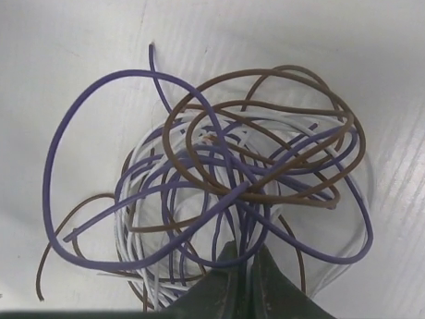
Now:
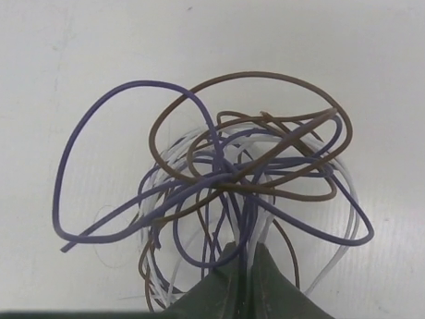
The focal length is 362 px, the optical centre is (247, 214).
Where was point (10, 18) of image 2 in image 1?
out of view
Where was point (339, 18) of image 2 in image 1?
out of view
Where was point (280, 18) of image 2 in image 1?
out of view
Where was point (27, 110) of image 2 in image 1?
[111, 46]
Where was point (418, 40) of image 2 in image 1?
out of view
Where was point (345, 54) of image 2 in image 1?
out of view
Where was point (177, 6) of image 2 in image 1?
out of view
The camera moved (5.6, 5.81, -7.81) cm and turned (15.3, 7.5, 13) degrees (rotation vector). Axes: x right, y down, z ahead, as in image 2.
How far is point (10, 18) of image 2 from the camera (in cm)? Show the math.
In image 1: out of view, so can't triangulate
Depth by eye ≈ 25.2 cm
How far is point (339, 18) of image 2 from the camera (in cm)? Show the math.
In image 1: out of view, so can't triangulate
Depth by eye ≈ 22.9 cm
